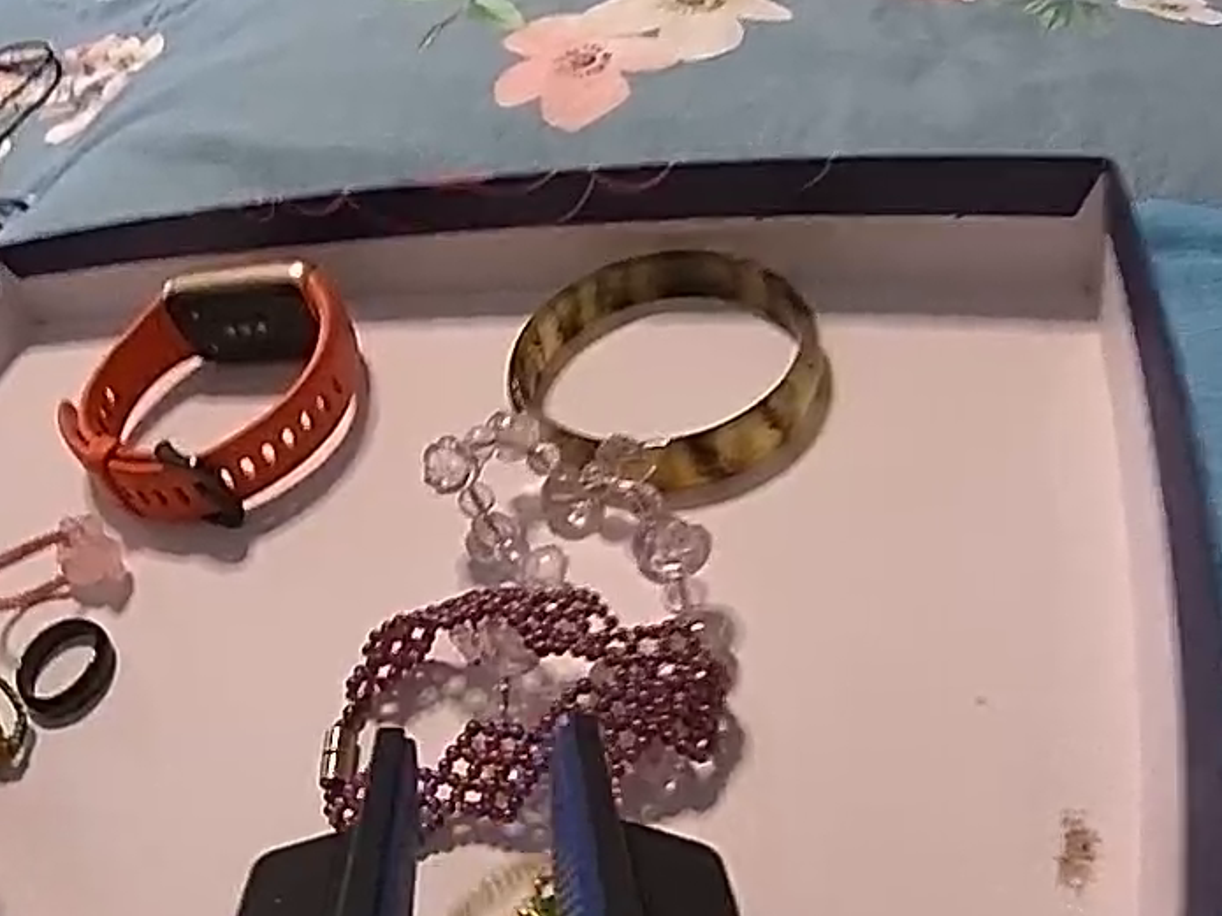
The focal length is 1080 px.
Panning which way, right or left, would be sensible if you want the orange watch centred in the shot?
Answer:
left
Suppose the planner flips the frame vertically. Which side, right or left, holds the orange watch?
Answer:
left
Want the jewelry tray at column 974, row 788 farther from the image centre? Push it from which side, left or right?
Answer:
left
